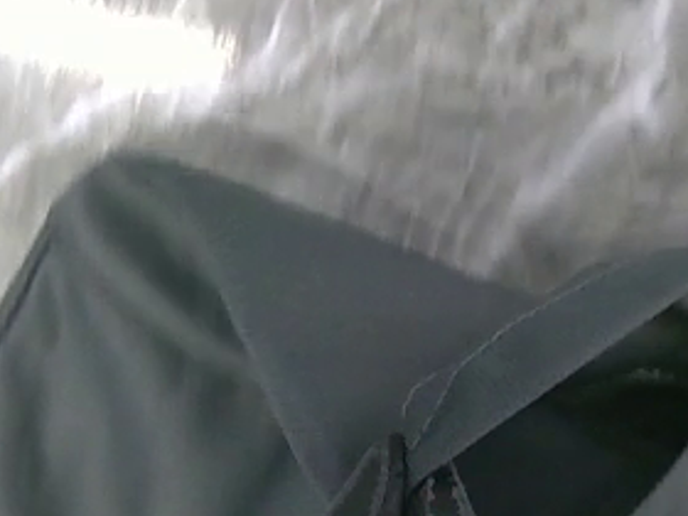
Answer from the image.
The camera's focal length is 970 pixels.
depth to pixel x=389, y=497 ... 117 millimeters
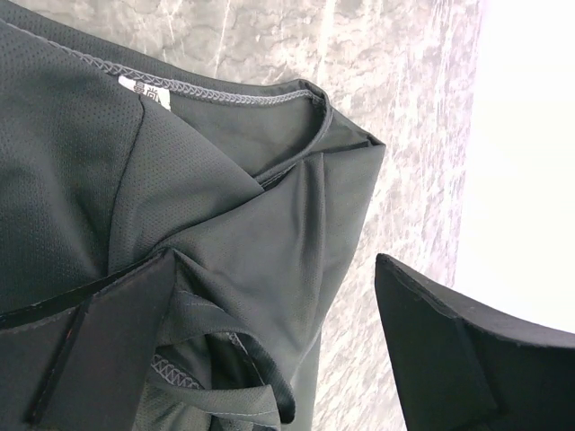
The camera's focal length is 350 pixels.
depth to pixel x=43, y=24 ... 103 millimeters
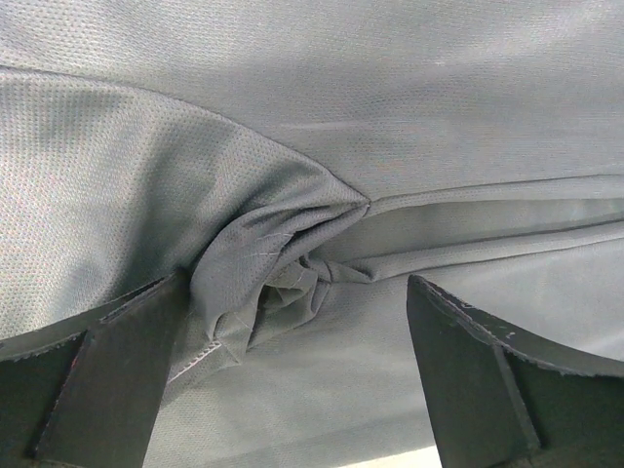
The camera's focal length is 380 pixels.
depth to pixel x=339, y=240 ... 164 millimeters
